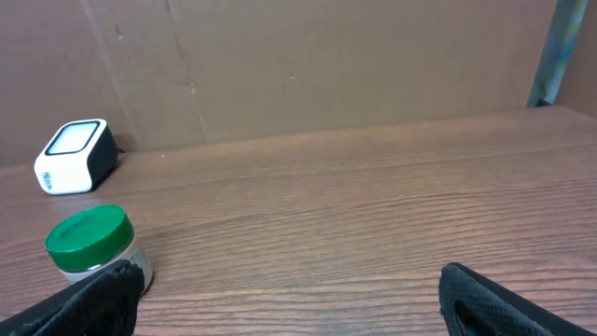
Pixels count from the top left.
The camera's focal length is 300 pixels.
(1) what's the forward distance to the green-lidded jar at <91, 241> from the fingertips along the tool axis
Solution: 13.5 centimetres
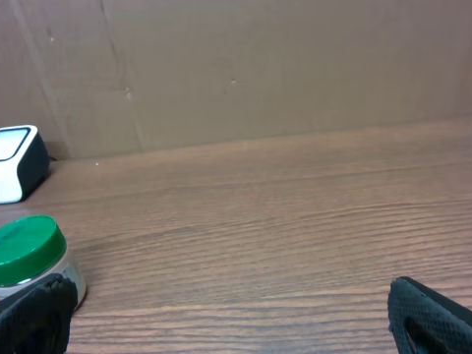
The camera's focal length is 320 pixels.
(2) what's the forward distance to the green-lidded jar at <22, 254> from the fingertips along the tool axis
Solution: 13.5 centimetres
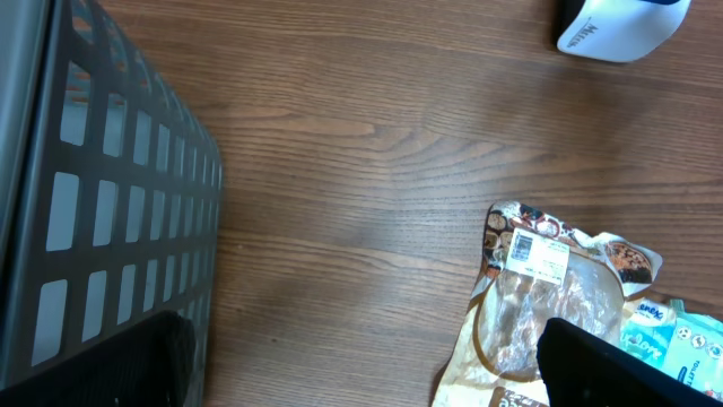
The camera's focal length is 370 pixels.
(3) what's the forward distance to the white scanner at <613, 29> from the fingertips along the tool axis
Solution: 29.6 centimetres
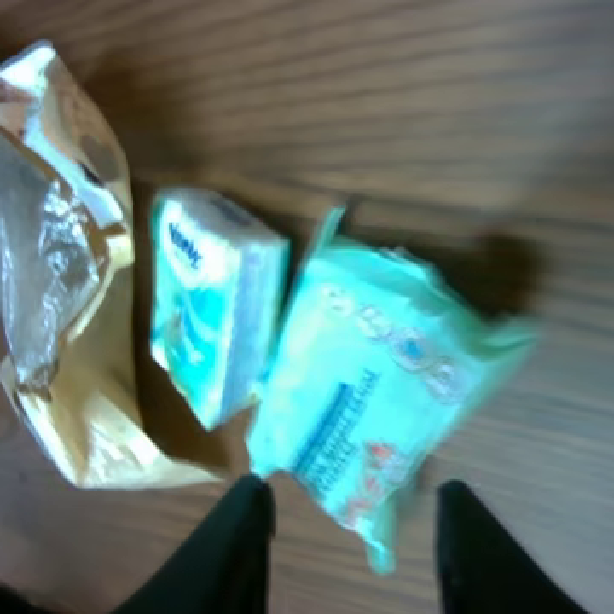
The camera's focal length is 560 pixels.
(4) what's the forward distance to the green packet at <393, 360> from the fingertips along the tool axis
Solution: 8.4 centimetres
